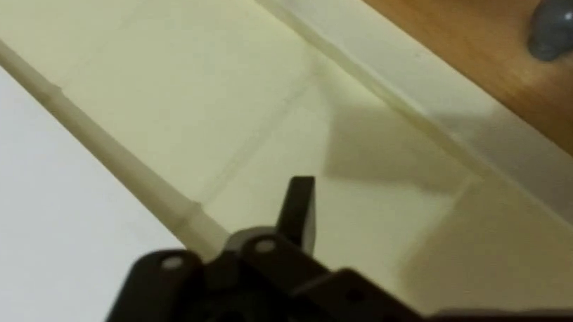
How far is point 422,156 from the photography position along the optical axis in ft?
0.701

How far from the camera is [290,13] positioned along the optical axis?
21.7cm

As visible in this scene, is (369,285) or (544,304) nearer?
(369,285)

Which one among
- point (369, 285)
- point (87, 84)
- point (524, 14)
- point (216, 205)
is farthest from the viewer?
point (87, 84)

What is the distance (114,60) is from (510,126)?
177 mm

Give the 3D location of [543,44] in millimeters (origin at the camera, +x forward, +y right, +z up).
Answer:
(161, 85, 39)

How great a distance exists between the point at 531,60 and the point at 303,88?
3.79 inches

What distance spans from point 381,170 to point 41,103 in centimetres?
15.7

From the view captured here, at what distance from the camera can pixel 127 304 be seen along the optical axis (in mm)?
100

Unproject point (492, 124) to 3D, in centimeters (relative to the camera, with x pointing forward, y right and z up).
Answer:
(18.8, 7.8, 1.4)

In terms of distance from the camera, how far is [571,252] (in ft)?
0.638

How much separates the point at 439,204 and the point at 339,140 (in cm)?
5.1

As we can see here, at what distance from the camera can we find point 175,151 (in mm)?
235

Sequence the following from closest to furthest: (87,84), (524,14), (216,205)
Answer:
(524,14), (216,205), (87,84)

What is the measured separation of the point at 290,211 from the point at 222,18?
0.447 ft

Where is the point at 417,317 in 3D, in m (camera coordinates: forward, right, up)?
(0.085, 0.022, -0.026)

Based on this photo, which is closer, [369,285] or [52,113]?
[369,285]

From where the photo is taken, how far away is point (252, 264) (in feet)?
0.365

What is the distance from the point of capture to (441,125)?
0.193m

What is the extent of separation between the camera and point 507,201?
0.203 metres

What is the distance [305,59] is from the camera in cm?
23.0

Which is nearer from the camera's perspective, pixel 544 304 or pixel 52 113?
pixel 544 304

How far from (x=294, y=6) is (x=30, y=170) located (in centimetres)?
13.3
